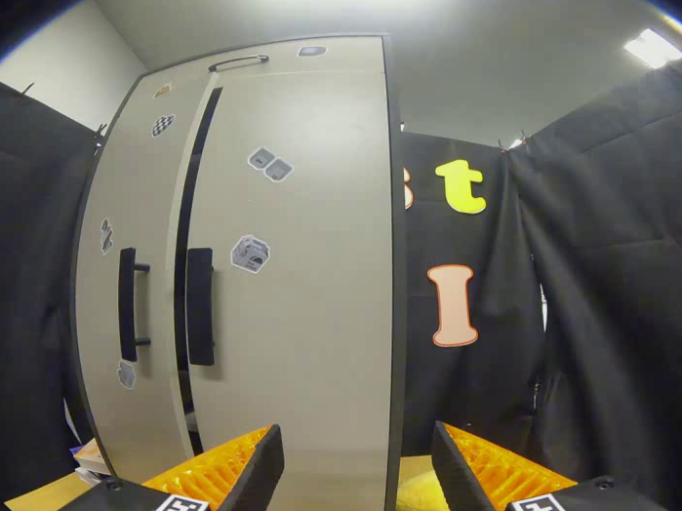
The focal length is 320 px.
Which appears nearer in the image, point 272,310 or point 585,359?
point 272,310

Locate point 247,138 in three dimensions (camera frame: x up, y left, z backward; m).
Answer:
(0.165, 0.114, -0.348)

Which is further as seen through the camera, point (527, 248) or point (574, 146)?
point (527, 248)

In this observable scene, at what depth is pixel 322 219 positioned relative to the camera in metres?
0.321

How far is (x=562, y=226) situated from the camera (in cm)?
82.3

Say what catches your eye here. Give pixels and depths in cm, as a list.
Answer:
- cabinet (308,352): 29.3 cm

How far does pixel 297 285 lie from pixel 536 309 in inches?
37.26

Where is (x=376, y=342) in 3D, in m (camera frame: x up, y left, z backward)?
(-0.097, -0.034, -0.294)

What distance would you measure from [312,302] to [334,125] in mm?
237

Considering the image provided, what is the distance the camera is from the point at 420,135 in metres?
1.217

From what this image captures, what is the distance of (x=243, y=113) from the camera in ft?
1.182

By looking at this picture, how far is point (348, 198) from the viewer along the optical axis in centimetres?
32.5

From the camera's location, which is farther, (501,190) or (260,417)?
(501,190)

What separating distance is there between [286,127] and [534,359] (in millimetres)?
1046

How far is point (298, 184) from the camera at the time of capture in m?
0.330

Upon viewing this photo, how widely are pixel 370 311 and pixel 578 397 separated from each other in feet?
2.723

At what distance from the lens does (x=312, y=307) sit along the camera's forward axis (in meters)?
0.302

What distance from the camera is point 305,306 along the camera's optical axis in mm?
303
